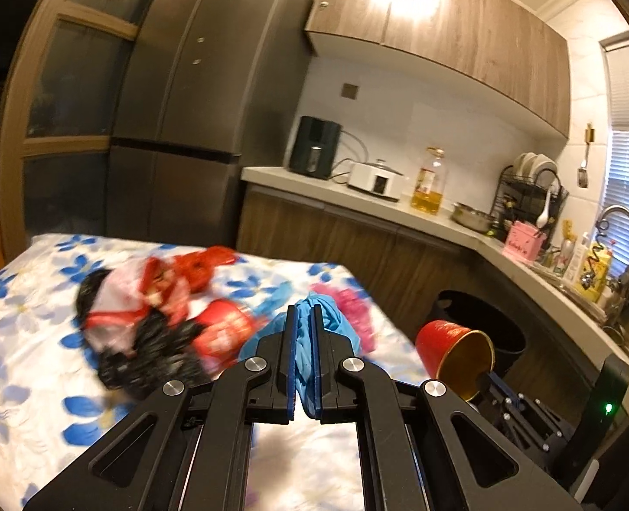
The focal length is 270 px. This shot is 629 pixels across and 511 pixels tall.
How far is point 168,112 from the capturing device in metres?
0.81

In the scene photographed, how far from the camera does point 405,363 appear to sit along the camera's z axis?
1.234 ft

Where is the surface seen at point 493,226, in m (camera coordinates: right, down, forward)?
(0.986, -0.153, 1.211)

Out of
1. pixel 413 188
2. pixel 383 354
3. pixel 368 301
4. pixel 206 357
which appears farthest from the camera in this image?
pixel 413 188

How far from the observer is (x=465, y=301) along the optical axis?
0.53 meters

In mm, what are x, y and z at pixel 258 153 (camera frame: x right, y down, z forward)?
(-239, -441, 1064)

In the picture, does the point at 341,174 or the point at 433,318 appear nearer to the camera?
the point at 433,318

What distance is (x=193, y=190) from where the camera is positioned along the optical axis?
2.962 feet

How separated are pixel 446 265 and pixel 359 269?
365 millimetres

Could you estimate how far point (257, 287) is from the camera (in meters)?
0.48

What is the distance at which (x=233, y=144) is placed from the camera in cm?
82.9

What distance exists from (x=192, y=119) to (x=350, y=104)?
0.92 metres

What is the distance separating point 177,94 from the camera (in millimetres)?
782

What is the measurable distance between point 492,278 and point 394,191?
0.61 m

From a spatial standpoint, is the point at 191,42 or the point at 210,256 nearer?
the point at 210,256

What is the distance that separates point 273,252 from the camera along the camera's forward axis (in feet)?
3.54

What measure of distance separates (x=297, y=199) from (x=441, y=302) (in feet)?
2.16

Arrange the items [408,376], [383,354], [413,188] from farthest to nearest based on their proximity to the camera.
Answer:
1. [413,188]
2. [383,354]
3. [408,376]

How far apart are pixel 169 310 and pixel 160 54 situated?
113.0 centimetres

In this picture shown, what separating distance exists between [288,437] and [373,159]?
1.43m

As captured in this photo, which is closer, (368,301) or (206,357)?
(206,357)

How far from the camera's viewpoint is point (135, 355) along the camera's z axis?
175 millimetres

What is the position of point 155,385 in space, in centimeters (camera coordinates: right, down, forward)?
(-12.6, 10.6, 16.5)
